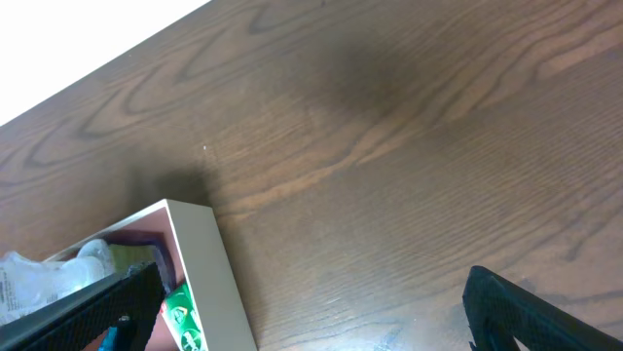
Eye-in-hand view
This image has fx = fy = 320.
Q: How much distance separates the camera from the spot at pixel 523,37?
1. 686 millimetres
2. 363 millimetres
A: 2
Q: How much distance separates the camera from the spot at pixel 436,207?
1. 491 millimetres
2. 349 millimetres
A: 2
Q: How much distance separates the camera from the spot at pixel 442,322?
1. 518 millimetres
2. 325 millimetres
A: 2
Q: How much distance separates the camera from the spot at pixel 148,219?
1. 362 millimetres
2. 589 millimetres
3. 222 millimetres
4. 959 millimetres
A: 1
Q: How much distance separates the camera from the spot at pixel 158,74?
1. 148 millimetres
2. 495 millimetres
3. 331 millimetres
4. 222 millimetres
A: 2
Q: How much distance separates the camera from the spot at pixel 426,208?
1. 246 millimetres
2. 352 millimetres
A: 2
